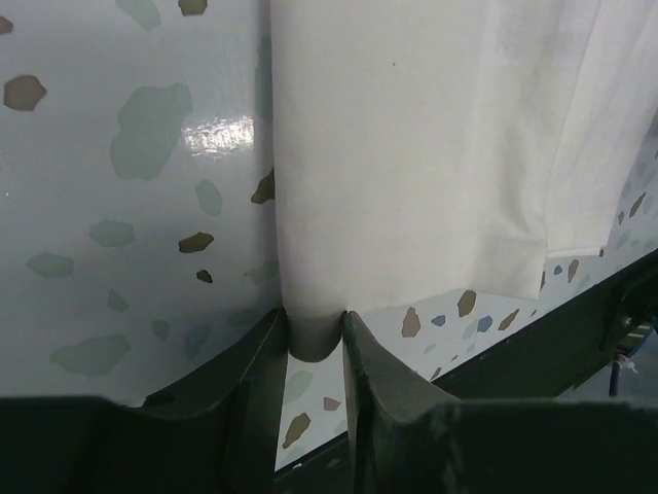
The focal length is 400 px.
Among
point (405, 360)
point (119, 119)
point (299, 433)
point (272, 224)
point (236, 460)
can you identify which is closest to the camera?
point (236, 460)

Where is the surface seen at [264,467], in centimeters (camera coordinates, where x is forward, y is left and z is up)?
(10.0, 1.8, -5.5)

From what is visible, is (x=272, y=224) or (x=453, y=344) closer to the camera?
(x=272, y=224)

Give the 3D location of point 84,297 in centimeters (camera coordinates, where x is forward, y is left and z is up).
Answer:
(11.0, 7.0, -1.3)

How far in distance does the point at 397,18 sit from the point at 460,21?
0.090 ft

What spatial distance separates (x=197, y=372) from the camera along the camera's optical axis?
0.289ft

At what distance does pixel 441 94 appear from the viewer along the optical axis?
14.3 centimetres

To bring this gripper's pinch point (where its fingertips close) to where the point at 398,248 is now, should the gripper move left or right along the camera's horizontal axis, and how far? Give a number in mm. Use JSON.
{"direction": "right", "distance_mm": 34}

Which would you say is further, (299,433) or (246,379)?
(299,433)

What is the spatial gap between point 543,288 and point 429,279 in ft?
0.417

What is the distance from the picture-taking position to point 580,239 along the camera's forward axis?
25.1cm

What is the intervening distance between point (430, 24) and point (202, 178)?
0.289 ft

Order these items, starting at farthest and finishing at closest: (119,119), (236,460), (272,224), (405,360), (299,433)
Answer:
(405,360), (299,433), (272,224), (119,119), (236,460)

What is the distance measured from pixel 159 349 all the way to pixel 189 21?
0.316 feet

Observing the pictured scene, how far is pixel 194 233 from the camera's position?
119 millimetres

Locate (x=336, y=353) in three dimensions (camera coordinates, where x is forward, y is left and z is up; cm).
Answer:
(17.8, 0.0, -4.6)

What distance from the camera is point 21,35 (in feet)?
0.267

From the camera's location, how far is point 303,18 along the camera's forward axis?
0.107m

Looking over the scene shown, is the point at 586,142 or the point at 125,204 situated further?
the point at 586,142

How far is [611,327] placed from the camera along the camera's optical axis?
351 millimetres

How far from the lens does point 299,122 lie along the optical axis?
0.389ft

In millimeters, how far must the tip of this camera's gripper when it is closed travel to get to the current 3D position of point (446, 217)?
71

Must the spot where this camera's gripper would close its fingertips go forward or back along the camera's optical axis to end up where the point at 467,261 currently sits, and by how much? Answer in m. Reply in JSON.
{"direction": "forward", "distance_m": 0.041}

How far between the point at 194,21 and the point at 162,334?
9.1 centimetres

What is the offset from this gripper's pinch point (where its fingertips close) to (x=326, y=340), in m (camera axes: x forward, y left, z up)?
(0.004, -0.005, -0.010)

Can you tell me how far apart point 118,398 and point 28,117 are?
0.088m

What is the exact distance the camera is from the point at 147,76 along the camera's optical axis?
0.096m
